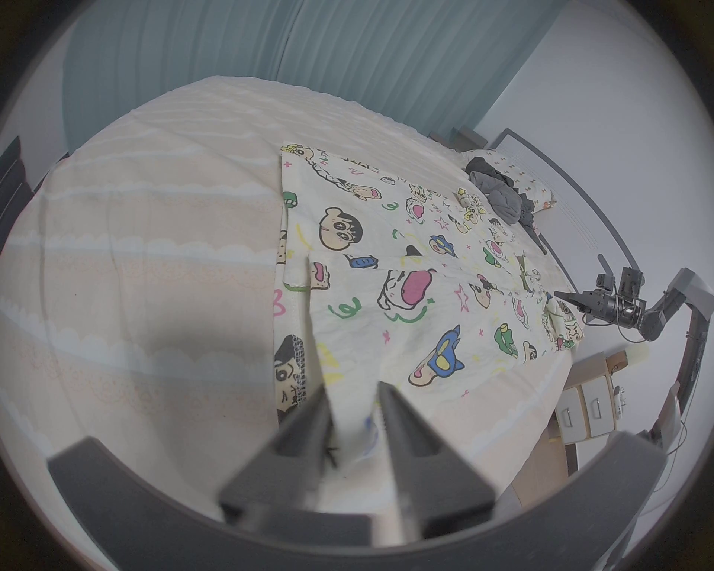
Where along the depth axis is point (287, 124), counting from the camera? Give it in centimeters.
Somewhere near 29.0 cm.
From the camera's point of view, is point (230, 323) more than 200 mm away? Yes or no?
no
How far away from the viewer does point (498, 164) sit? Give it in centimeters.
The camera is 102.6 cm from point (498, 164).
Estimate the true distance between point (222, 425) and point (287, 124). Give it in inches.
roughly 17.4 in
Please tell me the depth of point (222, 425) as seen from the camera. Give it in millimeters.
The camera is 68 mm from point (222, 425).
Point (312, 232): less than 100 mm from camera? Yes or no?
no
